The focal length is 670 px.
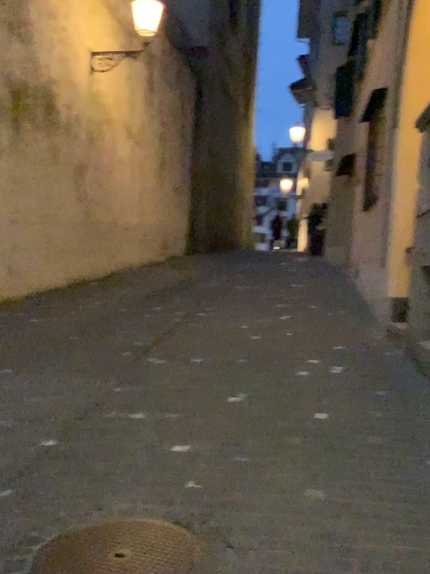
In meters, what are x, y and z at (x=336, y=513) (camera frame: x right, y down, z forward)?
(0.59, 1.11, 3.20)

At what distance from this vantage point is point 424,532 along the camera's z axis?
118 inches

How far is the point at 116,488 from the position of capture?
138 inches

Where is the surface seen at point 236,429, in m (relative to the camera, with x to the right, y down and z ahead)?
(0.14, 0.95, 4.45)

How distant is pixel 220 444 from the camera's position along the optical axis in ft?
13.7

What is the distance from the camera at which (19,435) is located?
4.29 m

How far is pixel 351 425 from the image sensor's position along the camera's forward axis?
4.50m

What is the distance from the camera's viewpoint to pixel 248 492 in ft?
11.4

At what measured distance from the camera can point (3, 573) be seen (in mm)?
2667

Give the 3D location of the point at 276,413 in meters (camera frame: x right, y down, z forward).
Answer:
(0.45, 0.91, 4.79)

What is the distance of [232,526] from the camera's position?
10.1 ft

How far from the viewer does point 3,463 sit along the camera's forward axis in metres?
3.82
